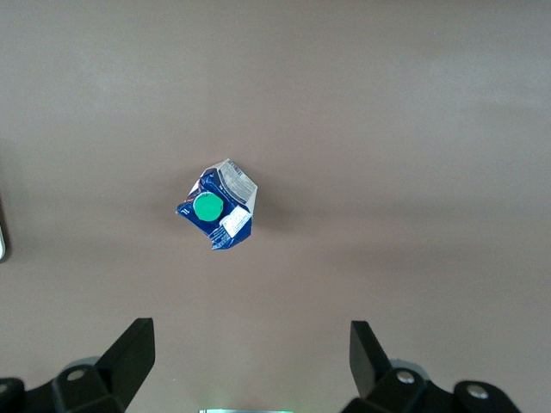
Before grasping, in my camera's picture, do I need to go up or down to point straight at the milk seen at (217, 209)?
Up.

Determine if the milk seen at (217, 209) is positioned left of the end effector.
Yep.

Give the along-axis distance from the fingertip plane to the milk seen at (217, 209). I need it in m.
0.226 m.

